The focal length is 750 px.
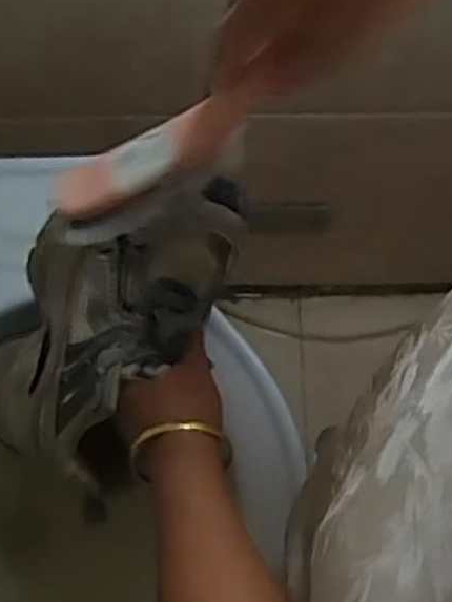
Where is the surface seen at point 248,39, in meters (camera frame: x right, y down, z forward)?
(0.010, -0.119, 0.359)

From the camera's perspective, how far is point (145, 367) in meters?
0.455

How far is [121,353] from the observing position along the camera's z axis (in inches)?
17.88

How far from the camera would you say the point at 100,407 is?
1.518 ft

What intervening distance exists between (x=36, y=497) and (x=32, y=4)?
41.6 cm

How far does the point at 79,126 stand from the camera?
32.36 inches

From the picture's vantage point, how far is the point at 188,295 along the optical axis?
0.488 m

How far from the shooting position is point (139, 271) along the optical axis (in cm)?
47.1

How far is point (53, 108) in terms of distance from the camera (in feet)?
2.615

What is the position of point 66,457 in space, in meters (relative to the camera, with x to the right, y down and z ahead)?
(-0.107, 0.106, 0.490)

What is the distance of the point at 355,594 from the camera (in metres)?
0.200

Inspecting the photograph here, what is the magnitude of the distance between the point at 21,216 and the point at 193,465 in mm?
284

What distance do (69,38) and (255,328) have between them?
0.698 meters

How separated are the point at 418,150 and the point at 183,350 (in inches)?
20.68

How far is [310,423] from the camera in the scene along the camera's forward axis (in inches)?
51.11

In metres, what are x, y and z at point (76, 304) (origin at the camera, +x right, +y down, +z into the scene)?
(-0.096, 0.003, 0.477)
